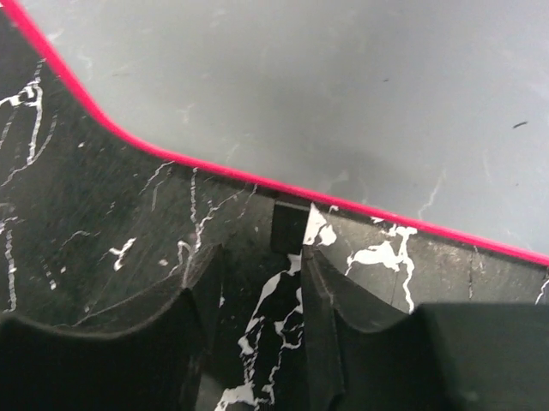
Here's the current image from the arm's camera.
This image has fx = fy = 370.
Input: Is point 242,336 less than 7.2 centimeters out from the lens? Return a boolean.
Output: False
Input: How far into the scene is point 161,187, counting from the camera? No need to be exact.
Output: 17 centimeters, roughly.
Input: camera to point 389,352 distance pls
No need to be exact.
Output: Estimated at 4 centimeters.
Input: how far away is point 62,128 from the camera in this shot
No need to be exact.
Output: 18 centimeters from the camera.
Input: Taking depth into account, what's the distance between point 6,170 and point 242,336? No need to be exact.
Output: Roughly 14 centimeters.
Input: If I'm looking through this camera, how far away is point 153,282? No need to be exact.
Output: 17 centimeters.
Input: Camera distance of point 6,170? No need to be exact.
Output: Close to 18 centimeters.
